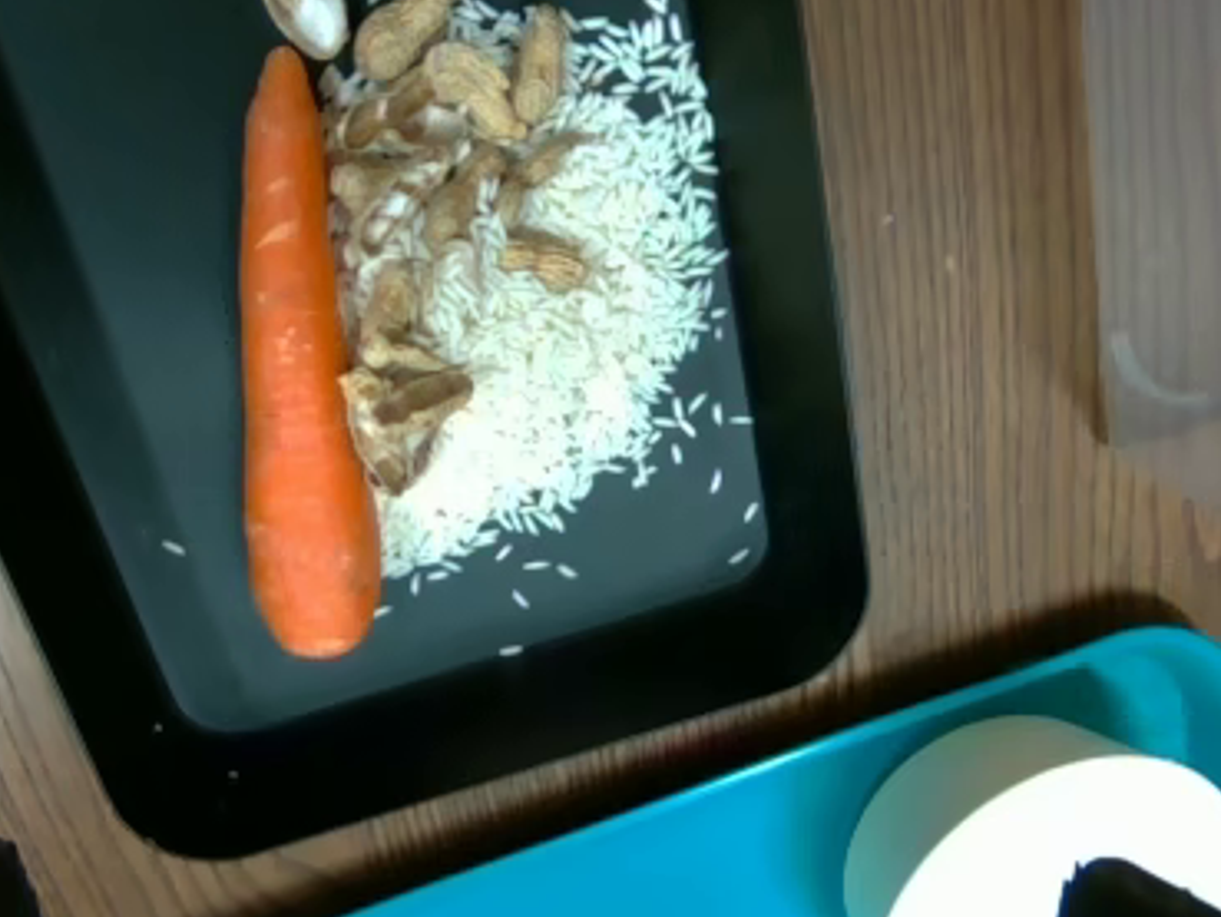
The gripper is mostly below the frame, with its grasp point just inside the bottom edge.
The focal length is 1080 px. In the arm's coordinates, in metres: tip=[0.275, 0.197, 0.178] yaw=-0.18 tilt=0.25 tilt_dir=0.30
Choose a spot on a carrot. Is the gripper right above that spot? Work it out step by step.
Carrot: pixel (306, 488)
Spot straight below the gripper: (392, 435)
Gap right in the picture: about -0.020 m
Gap up in the picture: about -0.011 m
Picture right, in the arm's axes = (cos(yaw), sin(yaw)) = (cos(-0.18), sin(-0.18)) = (0.984, -0.179)
Picture up, in the arm's axes = (-sin(yaw), cos(yaw)) = (0.179, 0.984)
Move = gap right * picture right + gap up * picture up = -0.020 * (0.984, -0.179) + (-0.011) * (0.179, 0.984) = (-0.022, -0.007) m
Target = tip + move = (0.275, 0.197) + (-0.022, -0.007) = (0.253, 0.190) m
Distance to move = sqrt((-0.022)^2 + (-0.007)^2) = 0.023 m
Lined up (within 0.02 m)? 0.023 >= 0.02, so no
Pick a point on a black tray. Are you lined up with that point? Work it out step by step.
Black tray: pixel (11, 54)
Spot straight below the gripper: (392, 435)
Gap right in the picture: about -0.075 m
Gap up in the picture: about 0.080 m
Picture right, in the arm's axes = (cos(yaw), sin(yaw)) = (cos(-0.18), sin(-0.18)) = (0.984, -0.179)
Picture up, in the arm's axes = (-sin(yaw), cos(yaw)) = (0.179, 0.984)
Move = gap right * picture right + gap up * picture up = -0.075 * (0.984, -0.179) + 0.080 * (0.179, 0.984) = (-0.059, 0.092) m
Target = tip + move = (0.275, 0.197) + (-0.059, 0.092) = (0.216, 0.289) m
Distance to move = sqrt((-0.059)^2 + 0.092^2) = 0.109 m
Lined up (within 0.02 m)? 0.109 >= 0.02, so no
